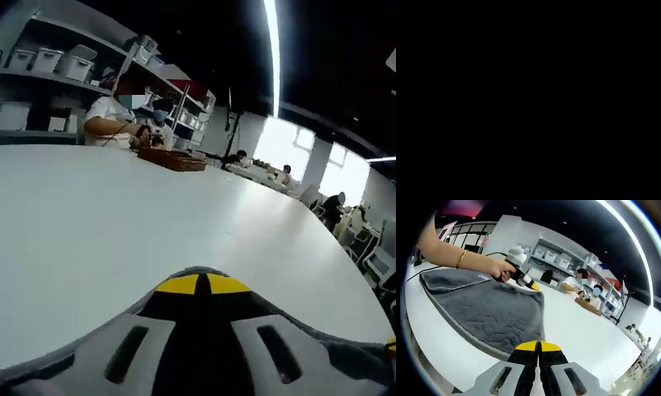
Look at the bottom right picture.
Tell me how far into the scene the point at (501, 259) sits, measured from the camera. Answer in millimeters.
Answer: Maybe 2768 mm.
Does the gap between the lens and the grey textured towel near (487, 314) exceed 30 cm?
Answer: No.
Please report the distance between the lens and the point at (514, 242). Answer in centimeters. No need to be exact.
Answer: Maybe 258 cm.
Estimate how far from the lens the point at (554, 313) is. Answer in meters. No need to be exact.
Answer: That's 0.31 m.
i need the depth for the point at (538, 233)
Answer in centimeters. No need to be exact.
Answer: The point at (538, 233) sits about 251 cm away.
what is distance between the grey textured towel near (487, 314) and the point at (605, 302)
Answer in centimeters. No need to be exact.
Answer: My estimate is 422 cm.
